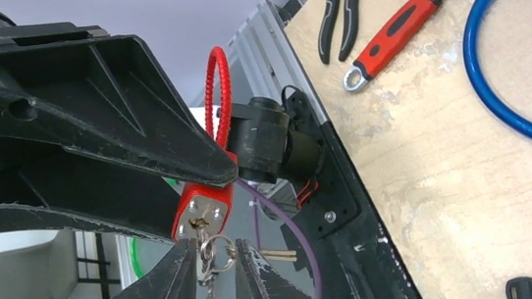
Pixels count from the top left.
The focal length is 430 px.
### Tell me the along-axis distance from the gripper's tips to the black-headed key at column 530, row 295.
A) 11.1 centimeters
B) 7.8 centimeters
B

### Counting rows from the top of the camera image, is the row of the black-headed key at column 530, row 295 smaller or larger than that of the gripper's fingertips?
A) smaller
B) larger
B

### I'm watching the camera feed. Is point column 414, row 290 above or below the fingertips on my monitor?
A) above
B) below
B

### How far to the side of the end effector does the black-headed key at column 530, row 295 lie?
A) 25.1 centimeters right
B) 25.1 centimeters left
A

